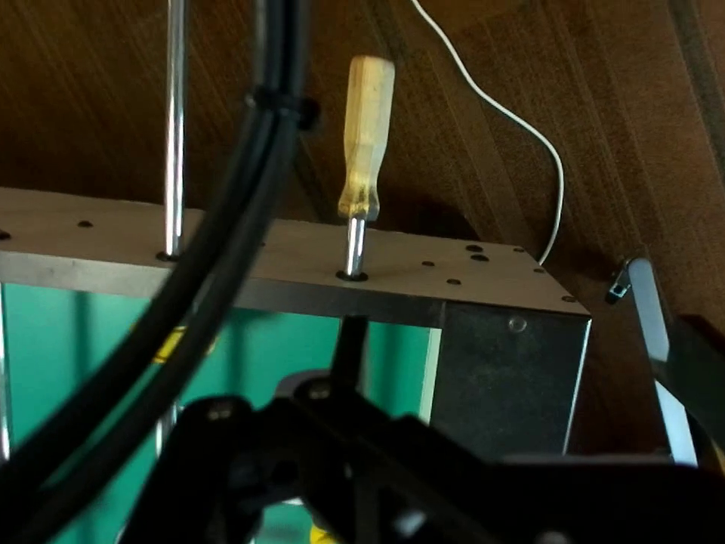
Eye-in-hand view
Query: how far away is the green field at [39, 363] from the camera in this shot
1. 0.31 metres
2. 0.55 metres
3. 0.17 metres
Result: 2. 0.55 metres
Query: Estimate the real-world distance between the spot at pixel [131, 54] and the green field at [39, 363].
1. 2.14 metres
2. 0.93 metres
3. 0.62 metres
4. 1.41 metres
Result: 2. 0.93 metres
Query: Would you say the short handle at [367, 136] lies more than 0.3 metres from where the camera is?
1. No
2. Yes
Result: 2. Yes
